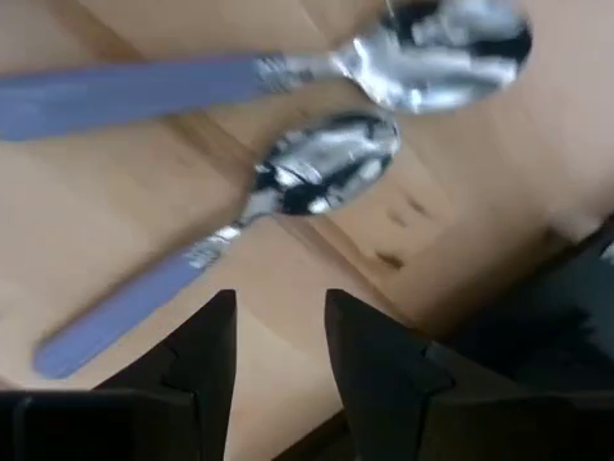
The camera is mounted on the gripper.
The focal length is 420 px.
<question>Would lifting the lavender handle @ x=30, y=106 straight up in the picture leave it on the right side of the image?</question>
<answer>no</answer>
<question>If this photo were flipped left to right, which half would the lavender handle appear in, left or right?</question>
<answer>right</answer>
